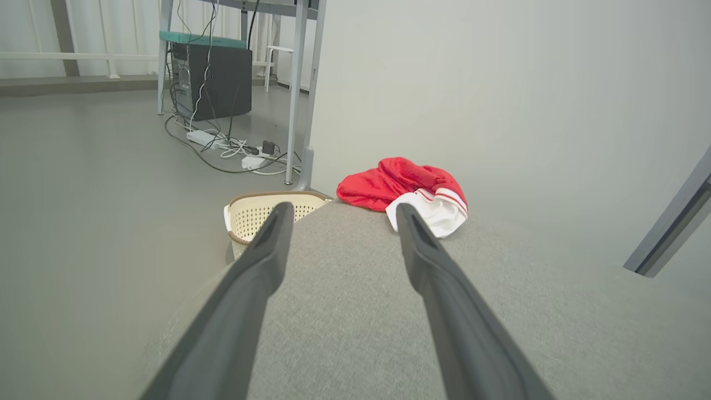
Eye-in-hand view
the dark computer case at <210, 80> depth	63.3 inches.
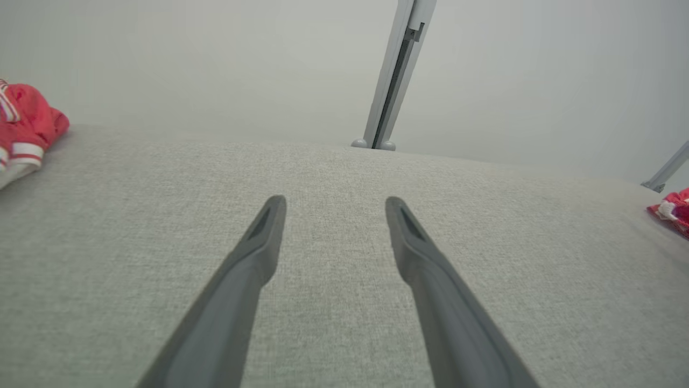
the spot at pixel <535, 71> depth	23.4 inches.
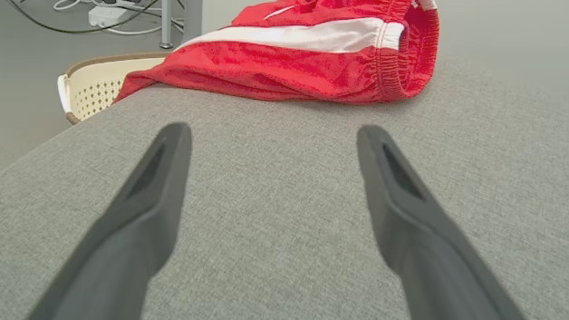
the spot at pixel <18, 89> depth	43.3 inches.
